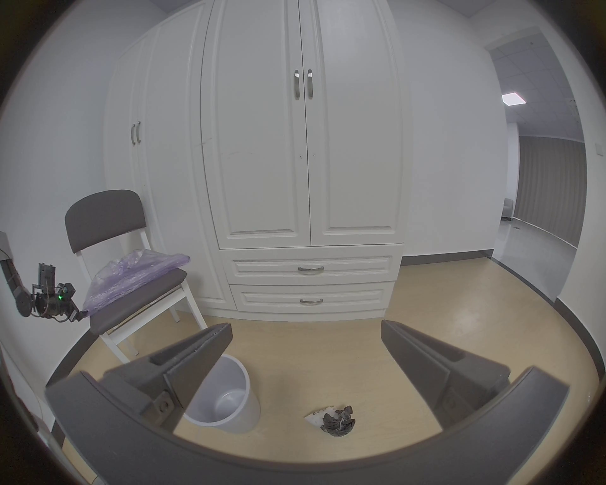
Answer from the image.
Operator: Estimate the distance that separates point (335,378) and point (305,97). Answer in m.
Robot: 1.043
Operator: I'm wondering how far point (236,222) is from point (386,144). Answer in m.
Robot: 0.638
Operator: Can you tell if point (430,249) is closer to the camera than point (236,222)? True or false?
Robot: False.
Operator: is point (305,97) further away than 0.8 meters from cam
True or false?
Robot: False.
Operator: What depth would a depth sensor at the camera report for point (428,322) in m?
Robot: 0.713
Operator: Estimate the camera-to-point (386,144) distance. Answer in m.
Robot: 0.492
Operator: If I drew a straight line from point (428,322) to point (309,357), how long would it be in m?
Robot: 0.673
